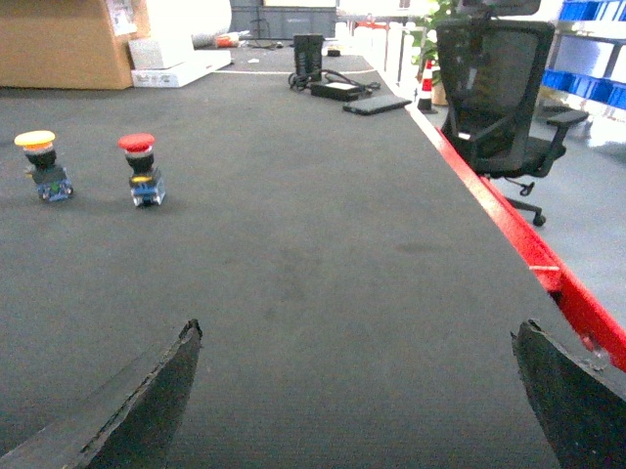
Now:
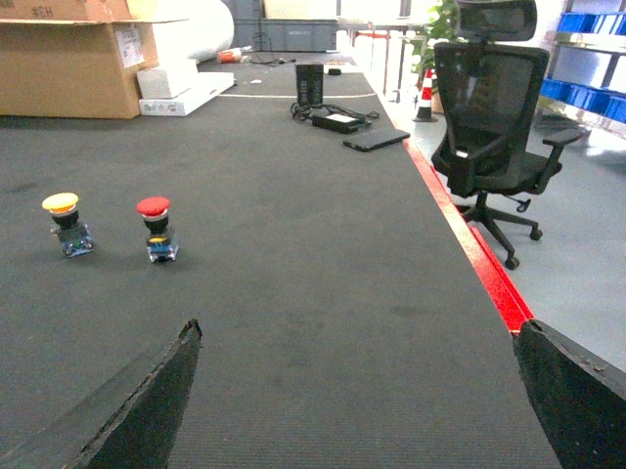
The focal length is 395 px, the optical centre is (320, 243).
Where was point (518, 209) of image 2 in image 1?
[522, 193]
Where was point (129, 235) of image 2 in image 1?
[113, 184]
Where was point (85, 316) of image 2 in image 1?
[58, 253]
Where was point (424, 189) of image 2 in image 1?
[429, 145]
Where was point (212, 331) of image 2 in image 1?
[199, 266]
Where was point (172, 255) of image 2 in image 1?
[158, 199]
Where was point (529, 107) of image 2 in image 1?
[533, 85]
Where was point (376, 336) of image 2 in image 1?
[380, 271]
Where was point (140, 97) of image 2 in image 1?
[132, 67]
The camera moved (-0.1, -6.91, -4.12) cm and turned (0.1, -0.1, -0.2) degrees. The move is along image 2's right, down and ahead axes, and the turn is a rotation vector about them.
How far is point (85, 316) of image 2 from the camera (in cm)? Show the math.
Match in image 1: (58, 253)
Lens distortion: small
Corrected for the turn = (58, 253) rotated by (-0.1, 0.1, 0.2) degrees = (59, 253)
Shift in y = 253 − 316 = -63 px
Pixels from centre = 253 − 243 = 10 px
Depth = (focal length × move down − pixels from centre × move ahead) / shift = (395 × (-6.91) − 10 × (-4.12)) / (-63) = (-2729.45 − (-41.2)) / (-63) = -2688.25 / (-63) = 42.7 cm
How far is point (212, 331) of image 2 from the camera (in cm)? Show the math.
Match in image 1: (199, 266)
Lens distortion: small
Corrected for the turn = (199, 266) rotated by (-0.1, 0.1, 0.2) degrees = (200, 266)
Shift in y = 266 − 331 = -65 px
Pixels from centre = 266 − 243 = 23 px
Depth = (focal length × move down − pixels from centre × move ahead) / shift = (395 × (-6.91) − 23 × (-4.12)) / (-65) = (-2729.45 − (-94.76)) / (-65) = -2634.69 / (-65) = 40.5 cm
